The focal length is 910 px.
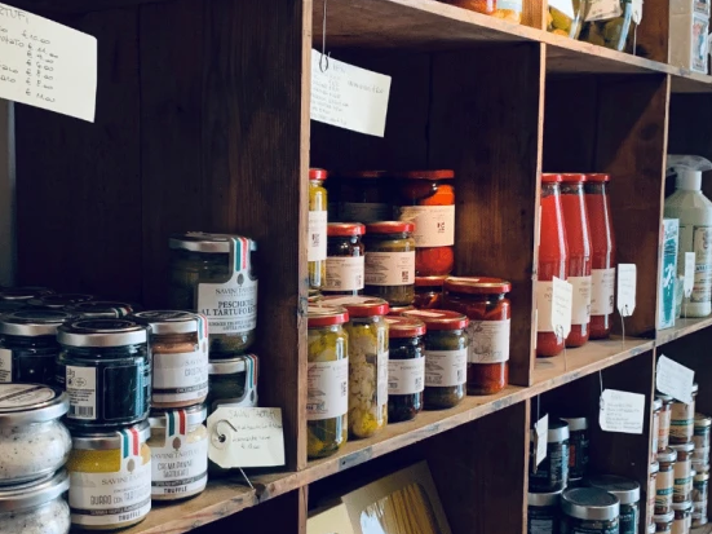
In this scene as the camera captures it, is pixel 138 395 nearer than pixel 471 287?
Yes

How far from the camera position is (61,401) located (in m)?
0.83

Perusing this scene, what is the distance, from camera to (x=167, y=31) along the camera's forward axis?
115cm

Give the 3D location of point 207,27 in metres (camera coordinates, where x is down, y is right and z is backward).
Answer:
(-0.29, -0.18, -1.10)

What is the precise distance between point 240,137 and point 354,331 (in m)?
0.31

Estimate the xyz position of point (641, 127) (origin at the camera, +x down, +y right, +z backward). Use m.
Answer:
(-0.31, 0.64, -2.06)

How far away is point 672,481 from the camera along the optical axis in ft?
7.73

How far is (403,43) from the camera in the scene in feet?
4.97

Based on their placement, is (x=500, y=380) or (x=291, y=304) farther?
(x=500, y=380)

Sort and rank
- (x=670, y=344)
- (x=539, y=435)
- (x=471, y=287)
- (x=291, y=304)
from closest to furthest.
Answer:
(x=291, y=304)
(x=471, y=287)
(x=539, y=435)
(x=670, y=344)

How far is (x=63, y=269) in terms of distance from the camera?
1.34m

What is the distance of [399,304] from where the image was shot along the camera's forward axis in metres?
1.47

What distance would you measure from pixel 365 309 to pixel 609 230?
3.25ft

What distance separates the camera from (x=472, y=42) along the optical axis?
150 cm

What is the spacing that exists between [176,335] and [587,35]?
130 cm

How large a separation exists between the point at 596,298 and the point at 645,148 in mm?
359

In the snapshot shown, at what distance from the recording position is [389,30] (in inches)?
54.1

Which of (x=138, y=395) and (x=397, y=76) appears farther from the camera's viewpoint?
(x=397, y=76)

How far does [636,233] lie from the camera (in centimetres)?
208

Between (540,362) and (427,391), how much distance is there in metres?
0.44

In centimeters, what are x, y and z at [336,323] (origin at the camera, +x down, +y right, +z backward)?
(7, -2, -115)

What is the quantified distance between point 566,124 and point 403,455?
3.01 ft

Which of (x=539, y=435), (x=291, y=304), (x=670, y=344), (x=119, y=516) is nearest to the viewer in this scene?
(x=119, y=516)
